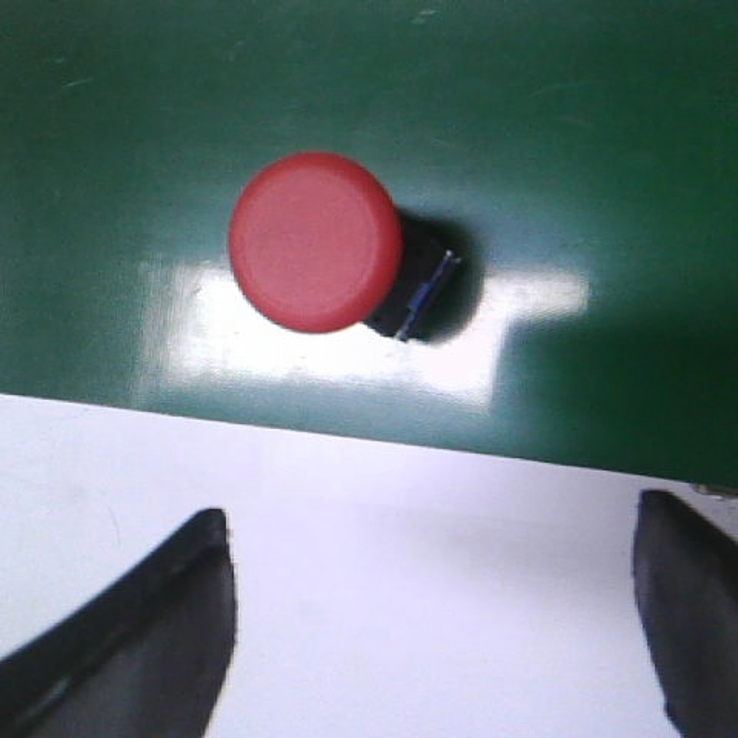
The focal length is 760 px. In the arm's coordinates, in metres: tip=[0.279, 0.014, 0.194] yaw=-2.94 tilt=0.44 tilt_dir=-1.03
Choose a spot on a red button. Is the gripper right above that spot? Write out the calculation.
Red button: at (315, 231)
Spot straight below the gripper: (513, 455)
Gap right in the picture: about -0.031 m
Gap up in the picture: about 0.060 m
Picture right, in the arm's axes = (cos(yaw), sin(yaw)) = (cos(-2.94), sin(-2.94)) = (-0.980, -0.200)
Picture up, in the arm's axes = (-sin(yaw), cos(yaw)) = (0.200, -0.980)
Move = gap right * picture right + gap up * picture up = -0.031 * (-0.980, -0.200) + 0.060 * (0.200, -0.980) = (0.042, -0.053) m
Target = tip + move = (0.279, 0.014) + (0.042, -0.053) = (0.321, -0.039) m
Length of the move = sqrt(0.042^2 + (-0.053)^2) = 0.068 m
Lined up (within 0.02 m)? 0.068 >= 0.02, so no
